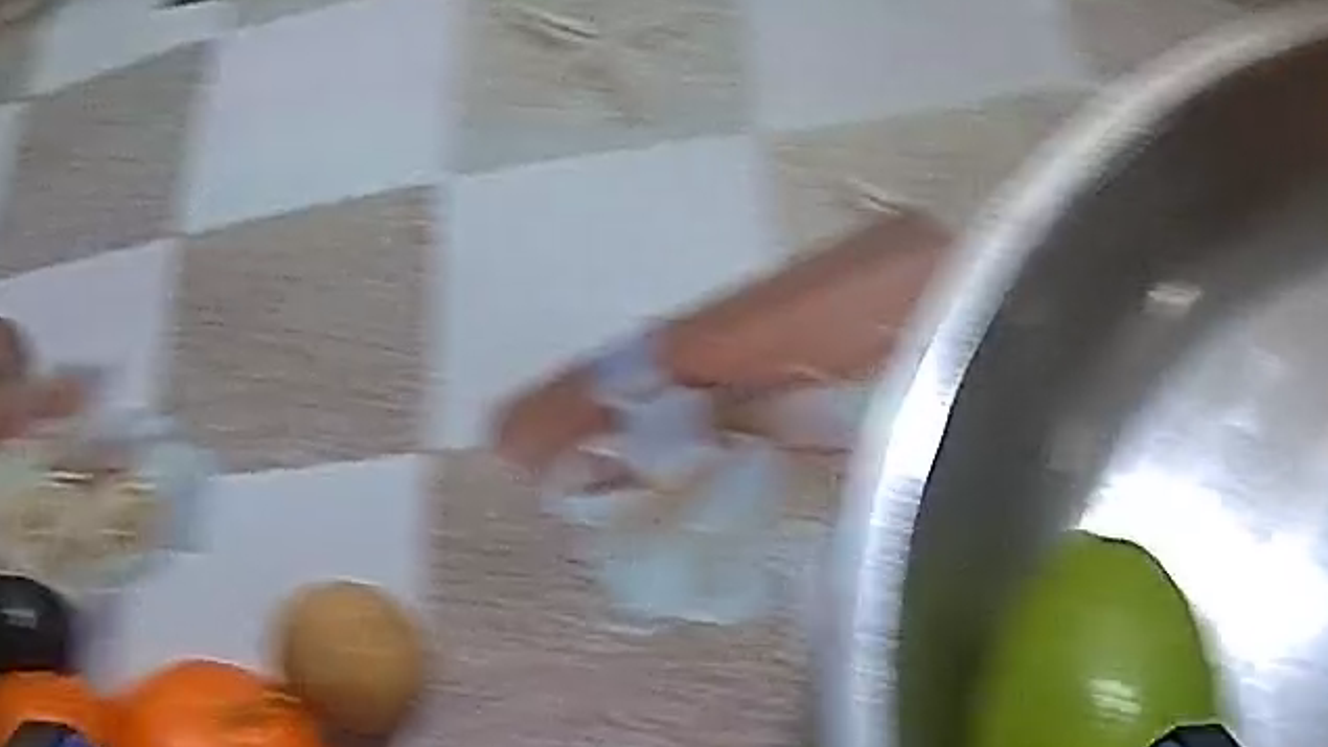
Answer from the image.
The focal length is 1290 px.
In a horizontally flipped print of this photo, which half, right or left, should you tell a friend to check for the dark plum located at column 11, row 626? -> right
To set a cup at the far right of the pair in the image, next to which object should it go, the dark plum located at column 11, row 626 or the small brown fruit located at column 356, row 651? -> the small brown fruit
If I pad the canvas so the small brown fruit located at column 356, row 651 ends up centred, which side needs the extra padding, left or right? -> left
